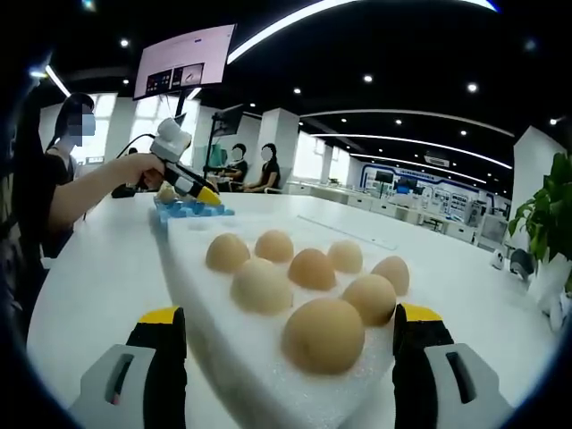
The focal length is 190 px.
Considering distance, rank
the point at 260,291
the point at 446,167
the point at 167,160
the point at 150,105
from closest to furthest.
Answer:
the point at 260,291 → the point at 167,160 → the point at 150,105 → the point at 446,167

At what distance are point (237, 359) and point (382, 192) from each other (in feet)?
19.769

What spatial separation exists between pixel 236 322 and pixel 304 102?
15.408 ft

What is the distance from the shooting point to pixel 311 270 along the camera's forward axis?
0.143m

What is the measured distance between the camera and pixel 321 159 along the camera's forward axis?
5.963m

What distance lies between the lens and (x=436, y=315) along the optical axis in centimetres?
6.8

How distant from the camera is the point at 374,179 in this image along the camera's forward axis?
19.142ft

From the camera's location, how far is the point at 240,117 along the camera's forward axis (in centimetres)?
161.0

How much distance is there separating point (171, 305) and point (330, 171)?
6.249m

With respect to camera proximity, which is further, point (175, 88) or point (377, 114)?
point (377, 114)

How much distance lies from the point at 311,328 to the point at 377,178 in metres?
6.184

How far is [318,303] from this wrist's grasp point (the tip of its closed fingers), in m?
0.045

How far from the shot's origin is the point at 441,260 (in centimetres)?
33.3

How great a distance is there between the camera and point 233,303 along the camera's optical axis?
10.7cm

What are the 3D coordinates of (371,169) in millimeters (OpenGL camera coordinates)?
(2826, 1799, -5855)

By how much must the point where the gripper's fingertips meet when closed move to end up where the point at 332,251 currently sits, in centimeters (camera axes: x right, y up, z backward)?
(3.5, 2.4, -6.4)

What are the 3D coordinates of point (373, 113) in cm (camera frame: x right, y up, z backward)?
(201.2, 257.7, -364.4)

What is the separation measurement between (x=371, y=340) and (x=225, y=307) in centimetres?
8.9

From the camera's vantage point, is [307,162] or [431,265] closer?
[431,265]

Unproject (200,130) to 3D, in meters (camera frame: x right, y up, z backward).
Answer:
(-2.182, 2.279, -3.918)

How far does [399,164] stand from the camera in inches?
221.29

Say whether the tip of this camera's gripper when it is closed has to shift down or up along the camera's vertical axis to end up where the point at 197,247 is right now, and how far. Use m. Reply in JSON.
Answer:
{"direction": "up", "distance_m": 0.029}

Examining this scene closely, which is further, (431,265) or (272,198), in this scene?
(272,198)

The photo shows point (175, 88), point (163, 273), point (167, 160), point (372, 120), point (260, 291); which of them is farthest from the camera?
point (372, 120)

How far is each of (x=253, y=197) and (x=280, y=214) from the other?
334mm

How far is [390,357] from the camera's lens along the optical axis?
2.80 inches

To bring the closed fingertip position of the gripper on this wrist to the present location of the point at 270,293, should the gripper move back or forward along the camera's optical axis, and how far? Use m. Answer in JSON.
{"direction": "back", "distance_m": 0.019}
